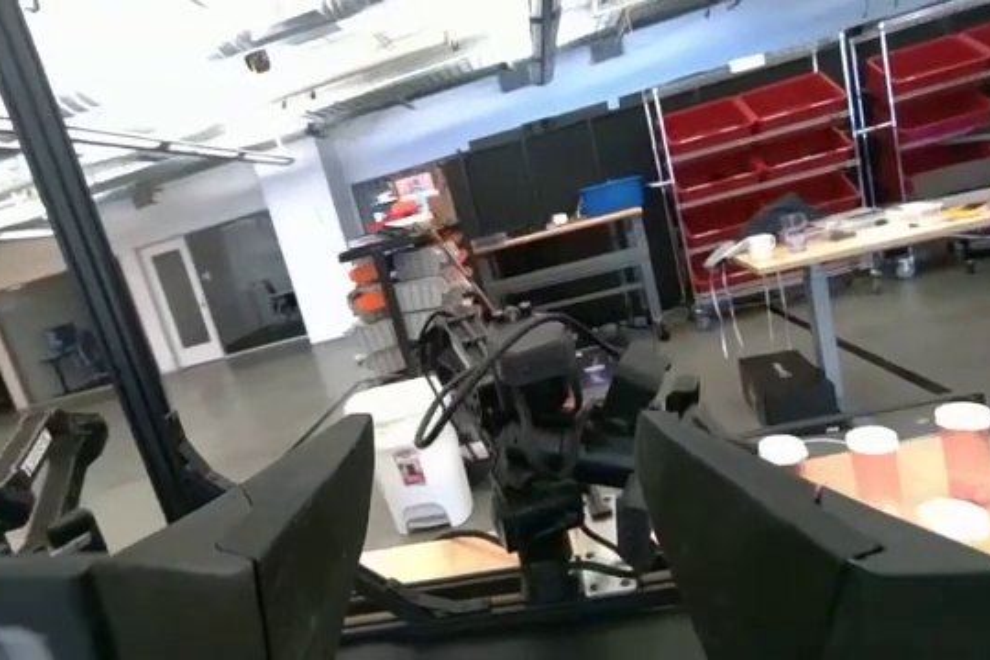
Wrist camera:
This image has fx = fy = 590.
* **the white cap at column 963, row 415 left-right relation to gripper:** right
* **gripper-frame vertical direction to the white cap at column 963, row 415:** down
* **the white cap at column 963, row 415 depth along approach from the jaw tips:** 23.4 centimetres
